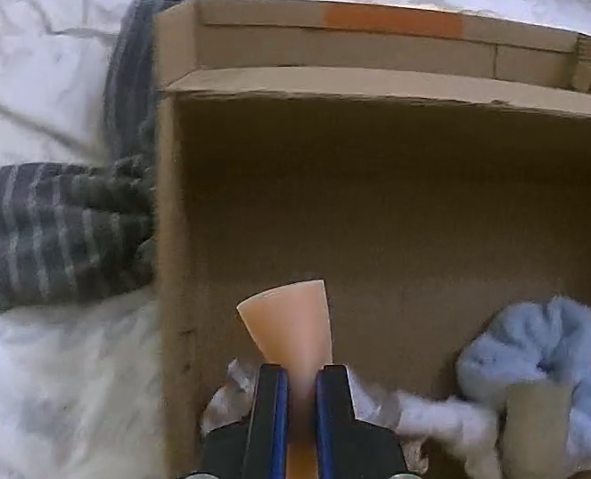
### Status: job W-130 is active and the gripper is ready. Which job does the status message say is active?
Job W-130

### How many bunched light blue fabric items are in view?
There is one.

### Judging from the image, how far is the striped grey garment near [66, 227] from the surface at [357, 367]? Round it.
The distance is about 0.18 meters.

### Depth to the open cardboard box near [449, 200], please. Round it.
The depth is 0.30 meters.

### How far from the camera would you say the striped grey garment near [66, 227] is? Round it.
Roughly 0.30 meters from the viewpoint.

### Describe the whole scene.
An open cardboard box sits on rumpled white fabric, with dark grey striped cloth beside it on the left. Inside the box are a bunched light blue fabric item, some crumpled whitish material and a small tan object. A dark gripper at the bottom of the view holds a peach-coloured piece that widens towards its far end.

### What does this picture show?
A gripper holds a peach-coloured, flared piece over an open cardboard box with a few soft items inside.

